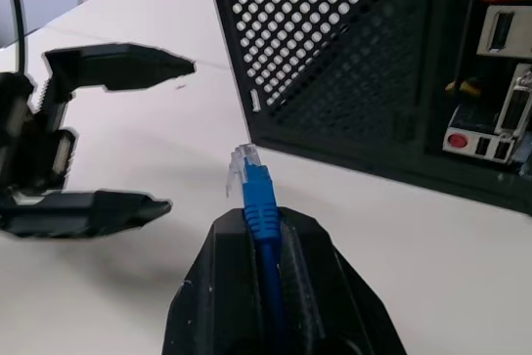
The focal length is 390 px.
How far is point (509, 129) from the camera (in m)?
0.183
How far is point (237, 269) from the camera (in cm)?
6.7
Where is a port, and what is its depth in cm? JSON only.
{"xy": [504, 19], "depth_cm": 15.3}
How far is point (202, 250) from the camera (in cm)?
7.5
